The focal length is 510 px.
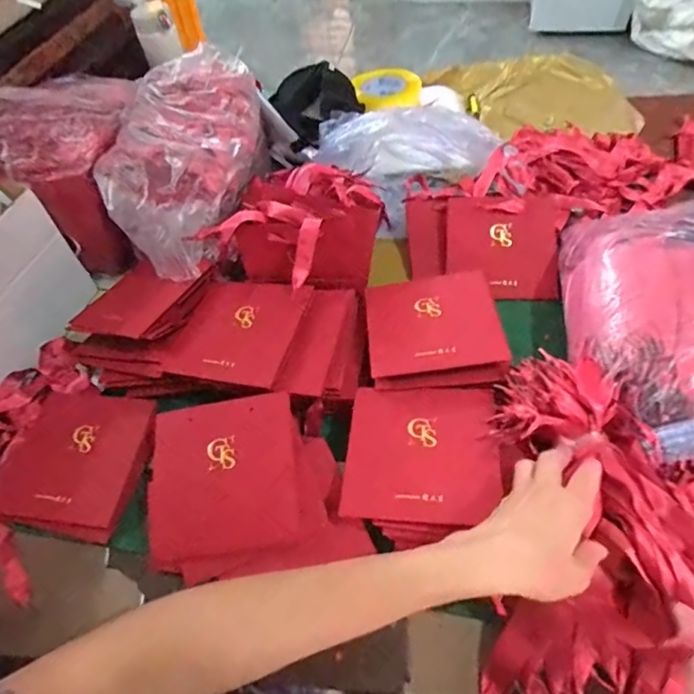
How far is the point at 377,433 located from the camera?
0.495m

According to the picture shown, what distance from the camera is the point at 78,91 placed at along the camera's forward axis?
0.645 metres

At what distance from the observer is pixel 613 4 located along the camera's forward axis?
179.7 centimetres

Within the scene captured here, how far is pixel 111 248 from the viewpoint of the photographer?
679 millimetres

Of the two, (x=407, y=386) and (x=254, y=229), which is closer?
(x=407, y=386)

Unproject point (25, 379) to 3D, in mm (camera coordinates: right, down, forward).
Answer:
(-379, 37, 603)

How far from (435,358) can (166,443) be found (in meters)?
0.281

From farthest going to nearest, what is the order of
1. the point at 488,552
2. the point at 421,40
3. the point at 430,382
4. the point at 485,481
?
the point at 421,40, the point at 430,382, the point at 485,481, the point at 488,552

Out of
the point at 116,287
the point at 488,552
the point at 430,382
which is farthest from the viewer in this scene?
the point at 116,287

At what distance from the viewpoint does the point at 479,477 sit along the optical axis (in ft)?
1.523

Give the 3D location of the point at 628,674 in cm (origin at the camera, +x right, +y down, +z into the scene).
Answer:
(20.7, 24.0, 38.6)

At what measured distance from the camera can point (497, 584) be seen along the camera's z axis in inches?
13.02

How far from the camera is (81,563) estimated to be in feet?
1.679

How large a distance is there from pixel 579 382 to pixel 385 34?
1.943 meters

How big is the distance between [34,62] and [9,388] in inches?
18.83

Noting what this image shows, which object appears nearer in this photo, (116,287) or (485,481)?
(485,481)

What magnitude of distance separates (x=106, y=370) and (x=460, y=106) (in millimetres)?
731

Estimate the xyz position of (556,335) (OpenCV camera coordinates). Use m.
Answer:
(0.247, -0.015, 0.605)

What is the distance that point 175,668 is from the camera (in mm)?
304

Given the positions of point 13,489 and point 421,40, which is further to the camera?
point 421,40

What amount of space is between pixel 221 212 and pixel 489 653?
51.1 centimetres

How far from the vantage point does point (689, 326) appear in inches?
18.53

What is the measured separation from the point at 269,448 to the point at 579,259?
0.408 meters
